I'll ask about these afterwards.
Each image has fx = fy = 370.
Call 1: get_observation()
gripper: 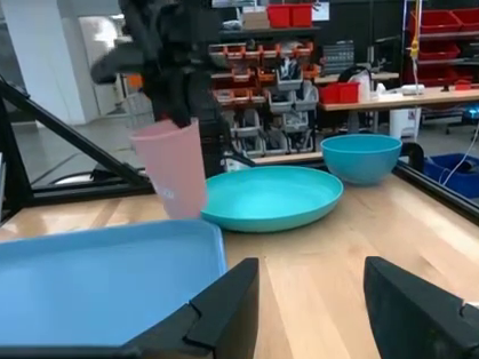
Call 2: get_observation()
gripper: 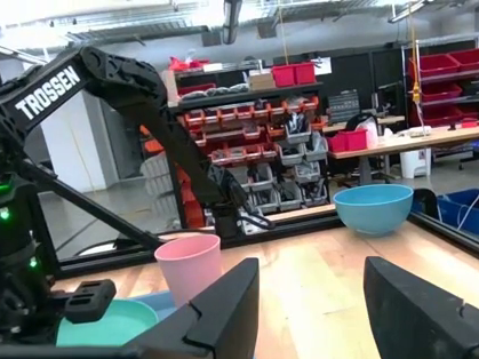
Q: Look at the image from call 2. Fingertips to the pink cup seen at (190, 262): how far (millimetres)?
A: 364 mm
